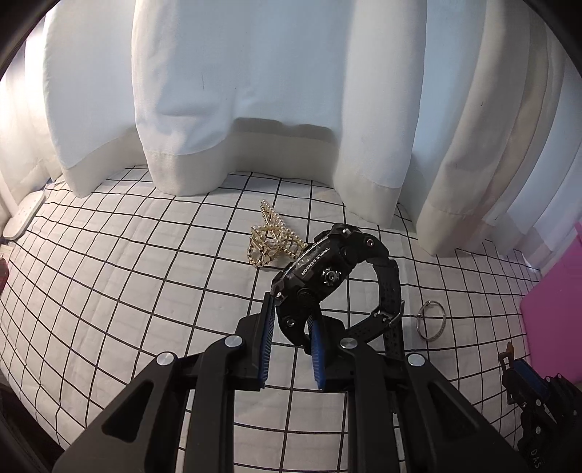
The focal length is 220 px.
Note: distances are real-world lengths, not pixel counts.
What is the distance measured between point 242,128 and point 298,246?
0.19 meters

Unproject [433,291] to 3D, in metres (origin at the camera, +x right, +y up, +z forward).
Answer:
(0.179, -0.059, 0.237)

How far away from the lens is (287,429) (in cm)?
13.7

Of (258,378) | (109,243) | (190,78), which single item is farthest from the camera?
(109,243)

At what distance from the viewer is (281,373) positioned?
0.17 metres

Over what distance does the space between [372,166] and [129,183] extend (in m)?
0.37

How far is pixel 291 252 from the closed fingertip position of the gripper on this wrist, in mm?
107

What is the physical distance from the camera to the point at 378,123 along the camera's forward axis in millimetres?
187

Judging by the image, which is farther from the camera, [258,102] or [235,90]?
[258,102]

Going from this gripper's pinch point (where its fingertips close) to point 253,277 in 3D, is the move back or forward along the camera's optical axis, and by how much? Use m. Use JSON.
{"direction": "forward", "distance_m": 0.095}

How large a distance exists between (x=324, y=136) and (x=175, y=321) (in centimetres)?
29.0

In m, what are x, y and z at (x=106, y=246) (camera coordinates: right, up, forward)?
(-0.242, -0.003, 0.219)

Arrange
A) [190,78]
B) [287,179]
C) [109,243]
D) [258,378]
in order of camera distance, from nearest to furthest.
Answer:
1. [258,378]
2. [190,78]
3. [109,243]
4. [287,179]

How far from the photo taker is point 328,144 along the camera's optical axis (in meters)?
0.29

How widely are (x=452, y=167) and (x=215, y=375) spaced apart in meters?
0.27

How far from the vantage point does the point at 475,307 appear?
225mm

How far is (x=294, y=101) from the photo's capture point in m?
0.26

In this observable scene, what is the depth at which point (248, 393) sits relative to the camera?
0.15 metres

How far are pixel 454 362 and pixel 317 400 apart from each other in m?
0.17

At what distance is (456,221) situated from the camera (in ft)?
0.76

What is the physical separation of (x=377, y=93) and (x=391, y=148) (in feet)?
0.20

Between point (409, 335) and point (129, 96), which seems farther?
point (129, 96)

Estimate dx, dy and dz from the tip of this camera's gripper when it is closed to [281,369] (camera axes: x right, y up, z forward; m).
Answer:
(-0.008, -0.073, 0.041)

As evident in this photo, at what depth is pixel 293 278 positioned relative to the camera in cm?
10.8

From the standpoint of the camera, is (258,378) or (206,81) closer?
(258,378)

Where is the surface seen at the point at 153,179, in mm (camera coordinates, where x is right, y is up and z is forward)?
(-209, 99, 284)

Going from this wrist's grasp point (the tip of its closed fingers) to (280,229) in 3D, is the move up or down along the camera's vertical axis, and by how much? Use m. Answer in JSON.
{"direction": "up", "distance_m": 0.050}
